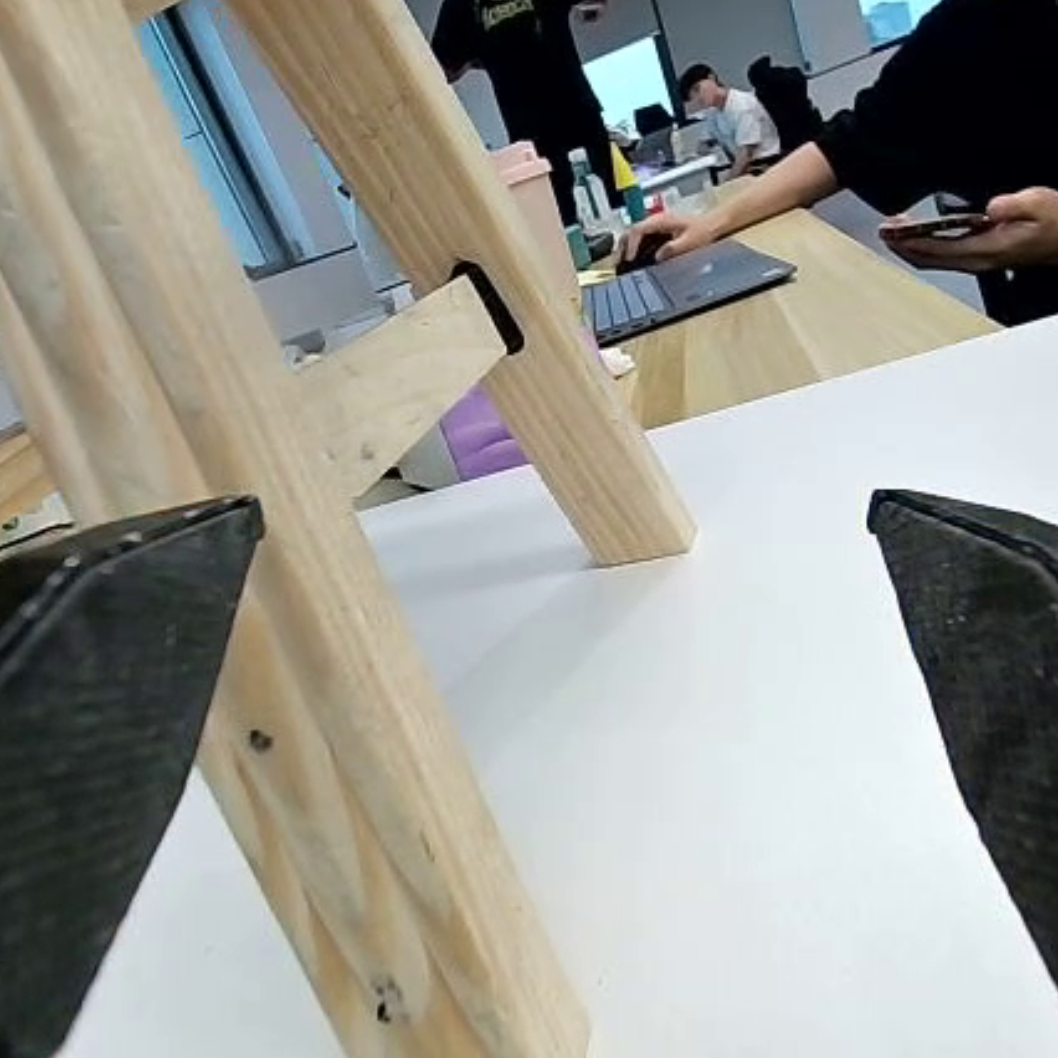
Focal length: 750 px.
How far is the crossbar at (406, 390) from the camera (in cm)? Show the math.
Real span ≈ 2.8 cm
Edges: (373, 329), (428, 430)
Apparent span = √((428 − 373)² + (430 − 329)²) = 115 px
Distance = focal length × real span ÷ apparent span = 750 × 2.8 ÷ 115 = 18.3 cm
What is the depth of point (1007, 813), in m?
0.073
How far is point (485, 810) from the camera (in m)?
0.138
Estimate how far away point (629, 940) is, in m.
0.156
